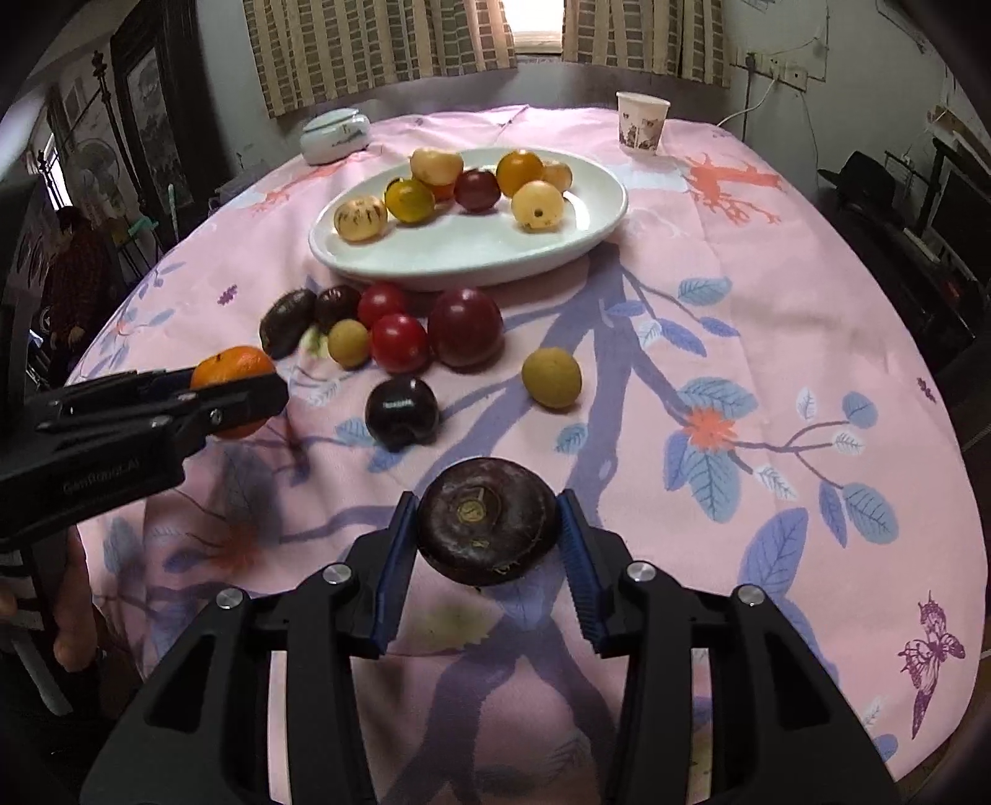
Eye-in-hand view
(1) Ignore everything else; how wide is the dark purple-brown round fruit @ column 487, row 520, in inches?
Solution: 1.6 in
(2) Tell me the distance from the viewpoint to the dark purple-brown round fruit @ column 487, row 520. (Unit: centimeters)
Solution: 10.3 cm
